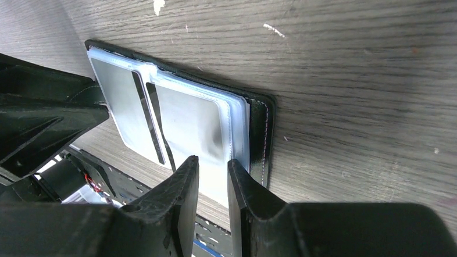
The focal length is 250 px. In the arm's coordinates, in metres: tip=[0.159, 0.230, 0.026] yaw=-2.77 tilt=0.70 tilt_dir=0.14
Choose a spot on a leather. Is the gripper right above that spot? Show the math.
Leather: pixel (261, 101)
Where the gripper would land: (219, 156)
Offset right in the image ≈ 0.020 m
Offset up in the image ≈ 0.046 m
Image right, in the arm's axes = (cos(yaw), sin(yaw)) = (cos(-2.77), sin(-2.77)) = (-0.932, -0.363)
Image up, in the arm's axes = (-sin(yaw), cos(yaw)) = (0.363, -0.932)
Move = offset right · image right + offset up · image up = 0.020 · (-0.932, -0.363) + 0.046 · (0.363, -0.932) = (-0.002, -0.050) m
Goal = tip + move = (0.159, 0.230) + (-0.002, -0.050) = (0.157, 0.180) m
Distance to move = √((-0.002)² + (-0.050)²) = 0.050 m
Lined up (within 0.02 m)? 0.050 ≥ 0.02, so no
